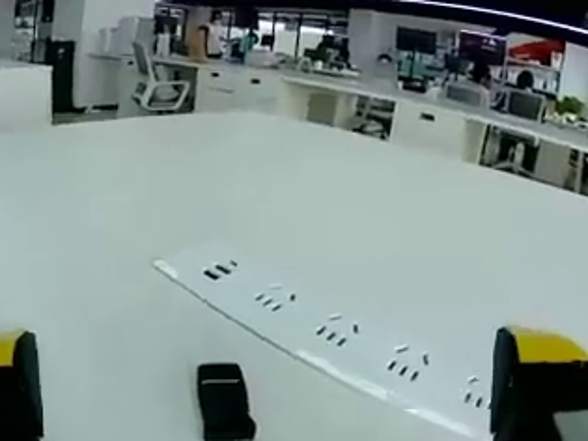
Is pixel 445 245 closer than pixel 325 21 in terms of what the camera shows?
Yes

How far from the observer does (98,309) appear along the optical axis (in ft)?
0.624

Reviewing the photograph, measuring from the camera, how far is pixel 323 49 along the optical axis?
456.4 centimetres

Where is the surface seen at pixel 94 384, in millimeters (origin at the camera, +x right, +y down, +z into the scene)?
(-83, 73, 145)

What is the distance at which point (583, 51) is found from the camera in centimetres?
388.1

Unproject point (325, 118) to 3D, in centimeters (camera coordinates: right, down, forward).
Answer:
(25.9, -80.9, 308.4)

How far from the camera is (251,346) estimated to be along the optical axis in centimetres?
18.9

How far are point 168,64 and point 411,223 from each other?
3.195 m

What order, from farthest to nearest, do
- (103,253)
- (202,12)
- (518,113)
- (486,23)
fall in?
(202,12) → (486,23) → (518,113) → (103,253)

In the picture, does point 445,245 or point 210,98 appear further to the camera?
point 210,98

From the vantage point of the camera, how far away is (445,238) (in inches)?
13.52

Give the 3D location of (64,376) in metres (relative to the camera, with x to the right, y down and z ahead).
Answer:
(-0.098, 0.072, 0.143)

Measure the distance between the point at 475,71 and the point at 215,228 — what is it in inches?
184.83

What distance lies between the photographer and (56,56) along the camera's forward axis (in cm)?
384.7

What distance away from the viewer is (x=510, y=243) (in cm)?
34.4

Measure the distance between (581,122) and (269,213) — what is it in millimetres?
4792

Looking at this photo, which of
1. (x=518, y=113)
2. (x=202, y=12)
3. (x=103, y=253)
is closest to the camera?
(x=103, y=253)

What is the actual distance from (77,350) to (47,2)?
6.138m

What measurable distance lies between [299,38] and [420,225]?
4948 millimetres

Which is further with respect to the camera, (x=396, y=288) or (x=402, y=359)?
(x=396, y=288)

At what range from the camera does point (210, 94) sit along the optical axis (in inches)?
111.72

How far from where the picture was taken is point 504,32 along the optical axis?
4.288m

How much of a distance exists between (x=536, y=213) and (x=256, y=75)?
244.8 cm
